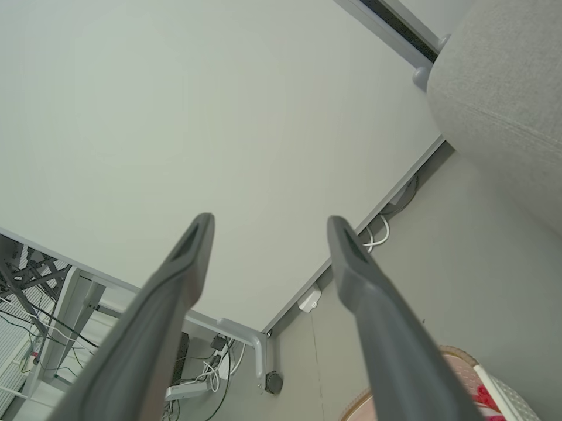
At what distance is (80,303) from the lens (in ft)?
3.88

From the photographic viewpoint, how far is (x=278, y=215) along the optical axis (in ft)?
2.71

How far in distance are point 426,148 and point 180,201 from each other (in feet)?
2.21

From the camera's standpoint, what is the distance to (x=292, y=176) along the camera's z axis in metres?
0.77

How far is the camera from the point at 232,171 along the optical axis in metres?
0.75

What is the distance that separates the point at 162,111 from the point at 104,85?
0.14 meters

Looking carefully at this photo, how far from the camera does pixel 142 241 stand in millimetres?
848

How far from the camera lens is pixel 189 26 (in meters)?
0.58

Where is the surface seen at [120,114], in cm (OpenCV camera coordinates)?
(-38.1, -22.8, 66.4)

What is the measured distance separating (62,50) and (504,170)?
0.82 meters

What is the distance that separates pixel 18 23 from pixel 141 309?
82.3 cm

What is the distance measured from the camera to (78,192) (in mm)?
757

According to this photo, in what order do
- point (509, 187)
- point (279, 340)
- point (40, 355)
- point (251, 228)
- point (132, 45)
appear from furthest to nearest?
1. point (40, 355)
2. point (279, 340)
3. point (251, 228)
4. point (132, 45)
5. point (509, 187)

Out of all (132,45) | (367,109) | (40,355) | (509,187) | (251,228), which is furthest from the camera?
(40,355)

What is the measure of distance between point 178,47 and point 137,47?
8.8 centimetres

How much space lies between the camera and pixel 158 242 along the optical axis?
0.85 meters

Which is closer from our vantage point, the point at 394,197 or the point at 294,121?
the point at 294,121

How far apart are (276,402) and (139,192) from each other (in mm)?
787

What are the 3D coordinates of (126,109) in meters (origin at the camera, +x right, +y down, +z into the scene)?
(-0.364, -0.238, 0.658)

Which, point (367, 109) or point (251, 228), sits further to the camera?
point (251, 228)

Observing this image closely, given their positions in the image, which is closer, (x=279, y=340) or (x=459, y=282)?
(x=459, y=282)

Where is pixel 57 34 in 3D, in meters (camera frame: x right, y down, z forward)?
(-0.474, -0.375, 0.569)

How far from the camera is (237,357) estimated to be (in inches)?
53.10
